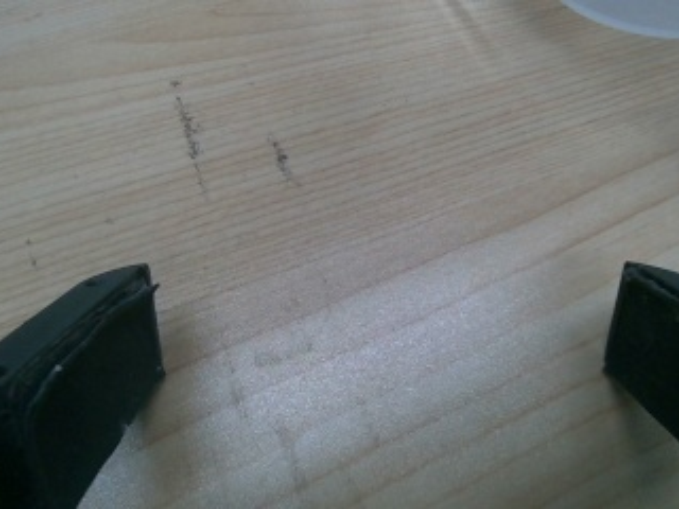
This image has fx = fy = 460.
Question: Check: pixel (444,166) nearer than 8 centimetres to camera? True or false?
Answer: false

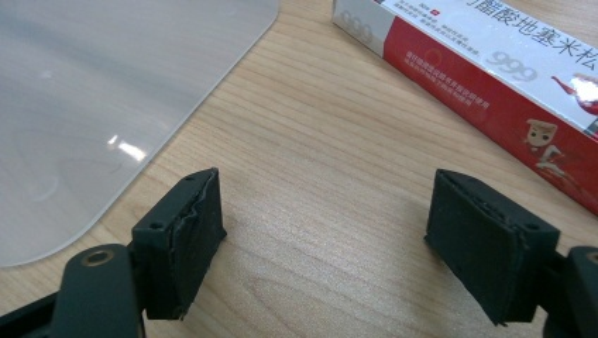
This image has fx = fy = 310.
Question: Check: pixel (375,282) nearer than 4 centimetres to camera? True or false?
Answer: false

